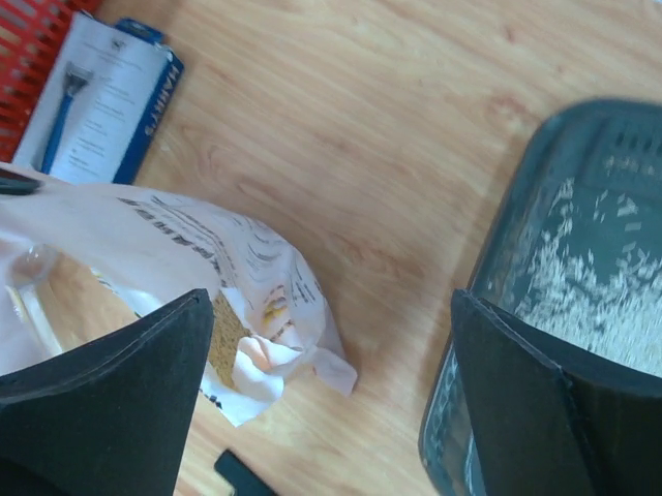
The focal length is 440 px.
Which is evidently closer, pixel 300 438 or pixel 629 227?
pixel 629 227

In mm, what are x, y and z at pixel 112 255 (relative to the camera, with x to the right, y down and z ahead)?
(-100, 4, 202)

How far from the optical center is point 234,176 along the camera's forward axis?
0.45 metres

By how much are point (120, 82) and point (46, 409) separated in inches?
17.55

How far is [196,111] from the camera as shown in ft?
1.50

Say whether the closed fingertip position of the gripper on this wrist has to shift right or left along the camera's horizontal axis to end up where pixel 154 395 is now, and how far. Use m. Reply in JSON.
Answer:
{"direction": "left", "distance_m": 0.035}

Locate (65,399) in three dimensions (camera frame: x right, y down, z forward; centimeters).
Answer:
(-4.1, 2.4, 6.9)

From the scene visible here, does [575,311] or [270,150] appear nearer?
[575,311]

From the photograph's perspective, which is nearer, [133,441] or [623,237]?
[133,441]

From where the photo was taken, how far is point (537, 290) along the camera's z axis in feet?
1.33

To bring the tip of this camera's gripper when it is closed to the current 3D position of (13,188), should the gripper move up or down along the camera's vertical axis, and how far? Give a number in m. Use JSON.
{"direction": "up", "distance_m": 0.044}

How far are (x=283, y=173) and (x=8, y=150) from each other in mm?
298

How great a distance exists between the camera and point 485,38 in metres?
0.42

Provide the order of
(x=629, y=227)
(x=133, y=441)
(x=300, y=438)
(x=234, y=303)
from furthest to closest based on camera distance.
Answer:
(x=300, y=438) → (x=629, y=227) → (x=234, y=303) → (x=133, y=441)

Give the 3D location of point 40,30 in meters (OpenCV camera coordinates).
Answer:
(-0.280, -0.210, 0.422)

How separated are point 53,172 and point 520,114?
459mm

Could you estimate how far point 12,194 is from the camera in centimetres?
19.9

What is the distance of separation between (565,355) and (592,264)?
14.33 inches

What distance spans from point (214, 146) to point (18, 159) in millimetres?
200

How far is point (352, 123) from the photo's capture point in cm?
43.6

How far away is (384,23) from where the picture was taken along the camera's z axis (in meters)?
0.43

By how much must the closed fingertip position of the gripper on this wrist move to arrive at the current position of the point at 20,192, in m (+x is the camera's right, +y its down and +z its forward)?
(-0.136, -0.042, 0.052)

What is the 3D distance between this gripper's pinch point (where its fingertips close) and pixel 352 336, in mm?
293

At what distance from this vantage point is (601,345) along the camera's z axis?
395 millimetres

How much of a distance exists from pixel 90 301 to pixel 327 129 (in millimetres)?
309

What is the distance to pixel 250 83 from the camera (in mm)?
451

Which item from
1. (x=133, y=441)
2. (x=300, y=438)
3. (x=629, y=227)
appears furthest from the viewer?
(x=300, y=438)
